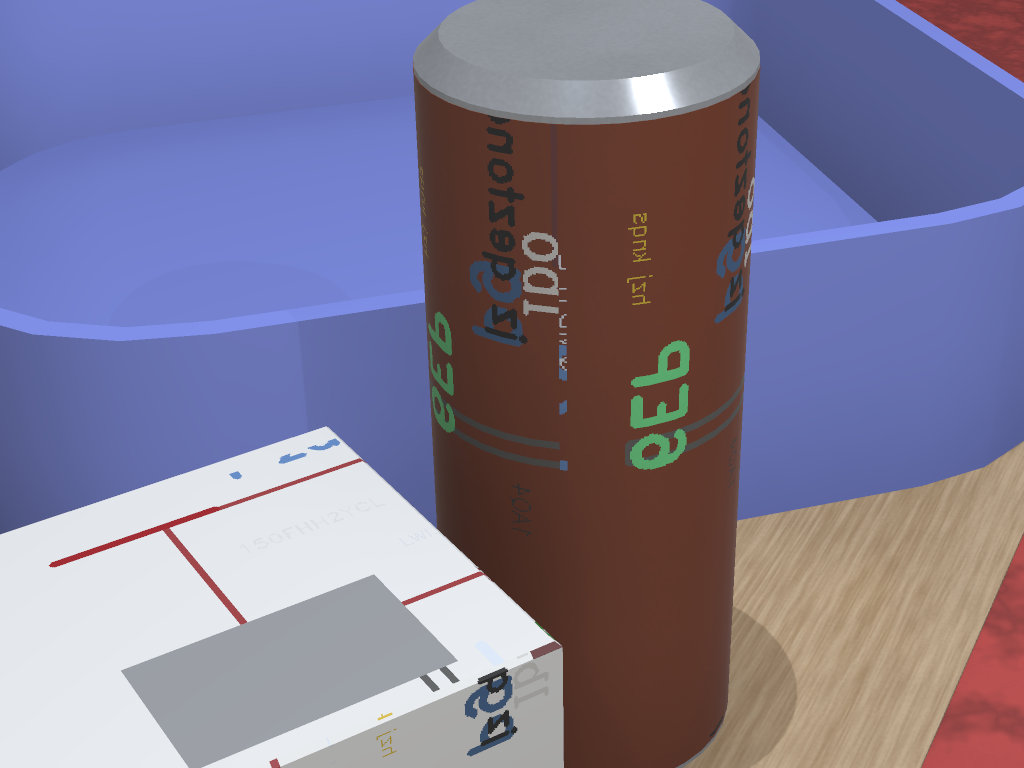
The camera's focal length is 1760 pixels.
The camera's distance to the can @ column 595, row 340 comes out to 26.4 centimeters.
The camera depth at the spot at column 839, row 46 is 51.9 centimeters.
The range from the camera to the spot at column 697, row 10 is 27.3 centimeters.
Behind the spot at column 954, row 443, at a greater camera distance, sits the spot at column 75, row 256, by 10.8 centimeters.
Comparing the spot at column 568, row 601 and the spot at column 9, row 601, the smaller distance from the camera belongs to the spot at column 9, row 601.
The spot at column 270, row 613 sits 24.1 centimeters from the camera.
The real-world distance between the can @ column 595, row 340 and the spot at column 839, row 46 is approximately 28.4 centimeters.
